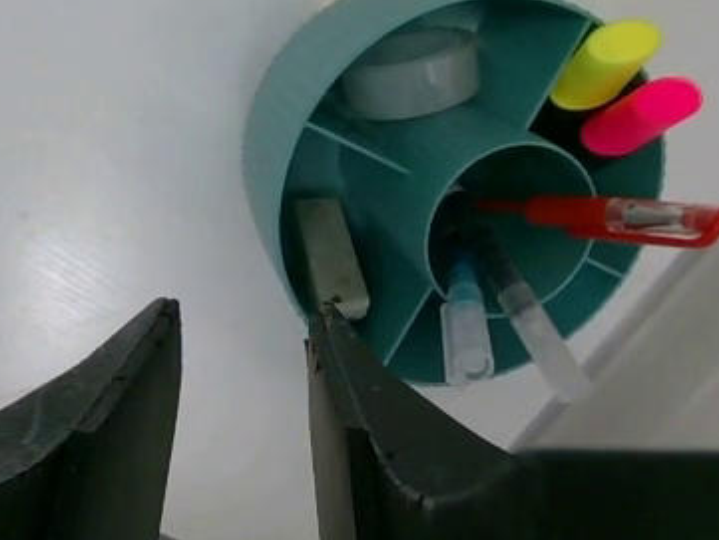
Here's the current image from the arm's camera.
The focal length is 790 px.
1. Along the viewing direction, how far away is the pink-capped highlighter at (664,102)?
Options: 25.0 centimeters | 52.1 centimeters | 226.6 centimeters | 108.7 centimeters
25.0 centimeters
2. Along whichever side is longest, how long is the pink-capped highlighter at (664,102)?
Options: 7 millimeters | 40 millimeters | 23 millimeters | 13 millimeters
40 millimeters
